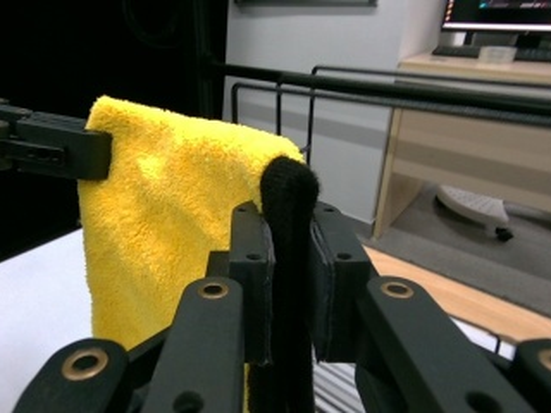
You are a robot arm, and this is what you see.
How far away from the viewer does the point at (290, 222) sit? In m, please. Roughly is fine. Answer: About 0.09 metres
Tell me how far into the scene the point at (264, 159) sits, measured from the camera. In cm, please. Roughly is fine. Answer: About 10 centimetres
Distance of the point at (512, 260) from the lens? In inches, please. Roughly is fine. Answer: About 61 inches
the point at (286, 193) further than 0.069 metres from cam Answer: Yes
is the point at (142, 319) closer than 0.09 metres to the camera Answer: No
